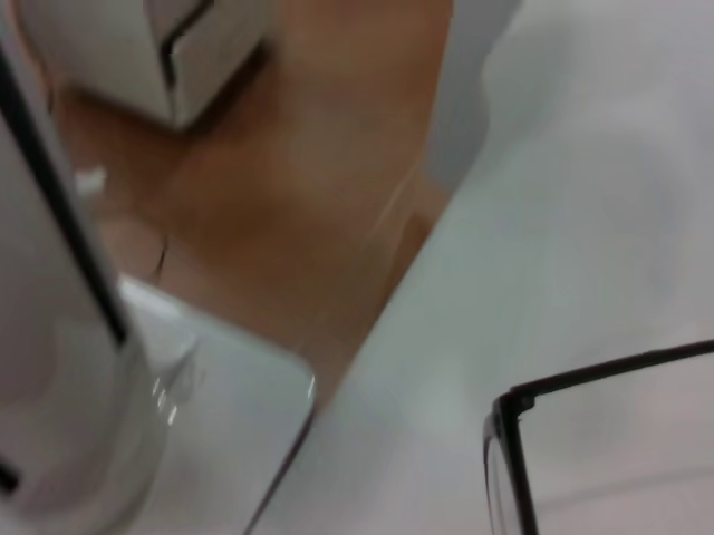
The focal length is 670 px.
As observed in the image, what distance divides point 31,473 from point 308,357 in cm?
58.9

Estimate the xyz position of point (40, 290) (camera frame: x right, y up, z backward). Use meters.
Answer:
(-0.270, -0.017, -0.568)

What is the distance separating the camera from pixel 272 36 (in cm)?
158.9

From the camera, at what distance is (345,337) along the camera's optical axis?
123.5 centimetres

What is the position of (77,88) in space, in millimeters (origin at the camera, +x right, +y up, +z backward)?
(-617, 391, -1467)

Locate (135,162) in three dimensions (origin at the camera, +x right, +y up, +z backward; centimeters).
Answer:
(-46.7, 22.0, -138.6)

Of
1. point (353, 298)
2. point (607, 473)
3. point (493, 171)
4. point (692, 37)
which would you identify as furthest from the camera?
point (353, 298)

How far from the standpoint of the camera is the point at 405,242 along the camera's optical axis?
4.448 ft

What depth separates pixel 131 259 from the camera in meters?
1.277

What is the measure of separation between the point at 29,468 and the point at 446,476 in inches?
21.19

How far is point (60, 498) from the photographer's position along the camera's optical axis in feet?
2.380

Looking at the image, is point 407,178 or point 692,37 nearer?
point 692,37

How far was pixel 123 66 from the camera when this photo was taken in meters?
1.331

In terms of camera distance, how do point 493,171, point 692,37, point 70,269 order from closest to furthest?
point 493,171
point 692,37
point 70,269

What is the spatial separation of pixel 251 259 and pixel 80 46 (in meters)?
0.539

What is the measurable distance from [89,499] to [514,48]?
2.241 ft

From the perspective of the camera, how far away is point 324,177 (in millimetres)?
1411

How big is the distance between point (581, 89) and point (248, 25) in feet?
4.094

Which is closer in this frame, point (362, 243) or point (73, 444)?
point (73, 444)

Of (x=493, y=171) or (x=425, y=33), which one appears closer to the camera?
(x=493, y=171)

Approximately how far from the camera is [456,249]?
0.304 m

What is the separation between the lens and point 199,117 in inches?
57.55

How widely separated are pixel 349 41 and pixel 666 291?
1.431m
